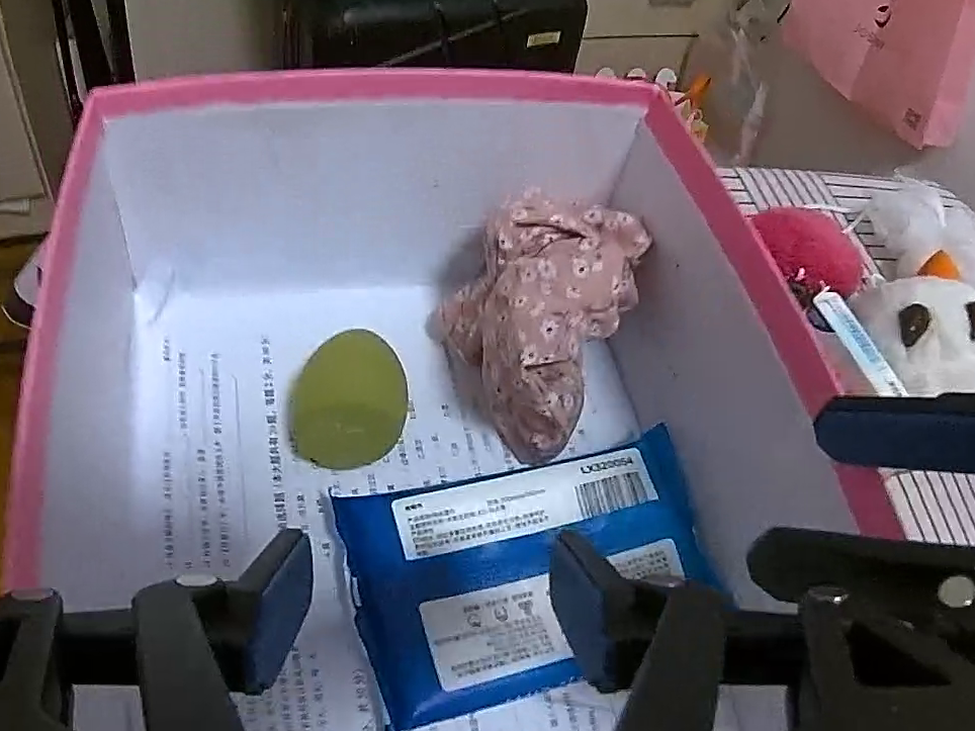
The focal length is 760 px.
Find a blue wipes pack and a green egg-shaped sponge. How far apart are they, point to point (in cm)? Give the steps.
Blue wipes pack: at (517, 576), depth: about 23.9 cm
Green egg-shaped sponge: at (351, 397), depth: about 25.4 cm
Gap across the image: about 8.0 cm
Depth gap = 25.4 - 23.9 = 1.5 cm
Total distance = sqrt(gap across the image^2 + depth gap^2) = sqrt(8.0^2 + 1.5^2) = 8.1 cm
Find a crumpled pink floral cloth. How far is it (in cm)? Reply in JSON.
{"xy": [543, 308], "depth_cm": 23.1}
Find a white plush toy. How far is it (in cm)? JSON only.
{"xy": [925, 344], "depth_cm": 27.7}
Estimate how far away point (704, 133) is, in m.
1.221
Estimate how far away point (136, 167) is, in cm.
24.6
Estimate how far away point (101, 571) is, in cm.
18.9
